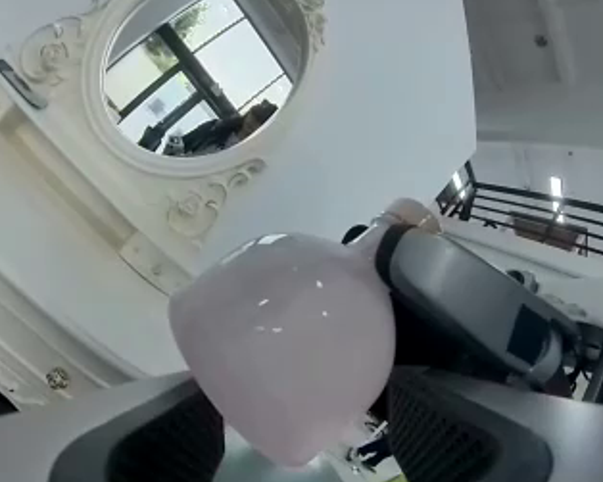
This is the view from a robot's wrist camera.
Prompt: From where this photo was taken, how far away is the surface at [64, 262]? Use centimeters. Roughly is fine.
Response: 41 centimeters

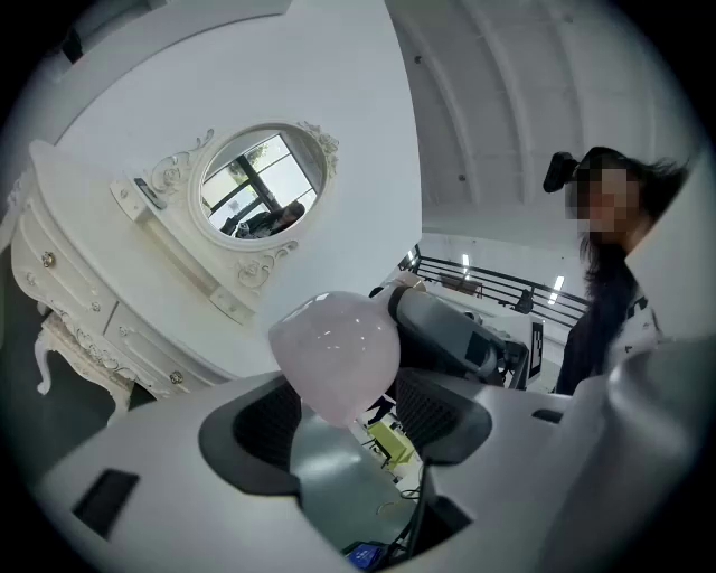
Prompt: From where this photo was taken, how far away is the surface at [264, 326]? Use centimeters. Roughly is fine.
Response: 74 centimeters

